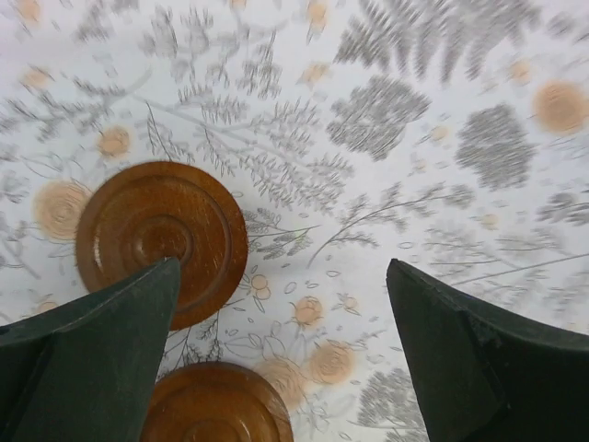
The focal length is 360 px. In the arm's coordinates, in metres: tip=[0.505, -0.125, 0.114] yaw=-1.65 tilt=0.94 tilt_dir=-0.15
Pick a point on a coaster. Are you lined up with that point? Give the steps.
Coaster: at (160, 209)
Spot straight below the gripper: (272, 259)
Error right in the picture ≈ -0.073 m
Error up in the picture ≈ 0.032 m
Picture right, in the arm's axes = (cos(yaw), sin(yaw)) = (cos(-1.65), sin(-1.65)) = (-0.079, -0.997)
Picture up, in the arm's axes = (-sin(yaw), cos(yaw)) = (0.997, -0.079)
Move = error right * picture right + error up * picture up = -0.073 * (-0.079, -0.997) + 0.032 * (0.997, -0.079) = (0.038, 0.070) m
Target = tip + move = (0.505, -0.125) + (0.038, 0.070) = (0.543, -0.055) m
Length of the move = sqrt(0.038^2 + 0.070^2) = 0.080 m
Lined up (within 0.02 m)? 0.080 >= 0.02, so no
